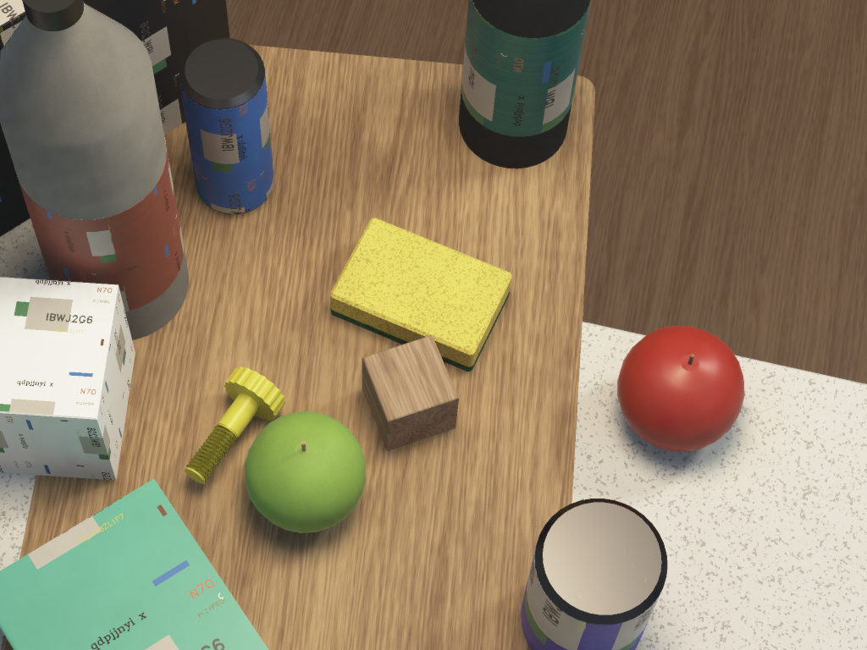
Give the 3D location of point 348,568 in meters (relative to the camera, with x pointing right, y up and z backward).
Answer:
(-0.052, -0.149, -1.115)

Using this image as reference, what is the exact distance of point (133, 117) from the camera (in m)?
0.983

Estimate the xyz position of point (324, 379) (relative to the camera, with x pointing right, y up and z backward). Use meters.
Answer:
(-0.070, -0.035, -1.173)

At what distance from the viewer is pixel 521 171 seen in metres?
1.251

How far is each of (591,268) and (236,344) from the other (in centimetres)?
88.1

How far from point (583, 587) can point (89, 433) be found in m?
0.305

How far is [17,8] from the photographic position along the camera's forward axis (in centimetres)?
105.6

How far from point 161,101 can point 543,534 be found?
1.363ft

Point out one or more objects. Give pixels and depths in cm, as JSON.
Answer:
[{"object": "can", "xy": [228, 124], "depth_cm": 112.7}]

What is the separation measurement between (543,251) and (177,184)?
25.3cm

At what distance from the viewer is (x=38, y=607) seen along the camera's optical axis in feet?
3.520

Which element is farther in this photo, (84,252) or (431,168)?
(431,168)

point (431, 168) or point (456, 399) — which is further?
point (431, 168)

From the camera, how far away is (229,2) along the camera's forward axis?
7.071 feet

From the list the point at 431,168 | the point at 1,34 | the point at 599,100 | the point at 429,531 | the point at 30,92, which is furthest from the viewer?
the point at 599,100

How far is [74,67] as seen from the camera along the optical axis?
0.949 meters

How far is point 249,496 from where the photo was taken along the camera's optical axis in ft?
3.722

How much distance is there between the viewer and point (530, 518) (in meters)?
1.134
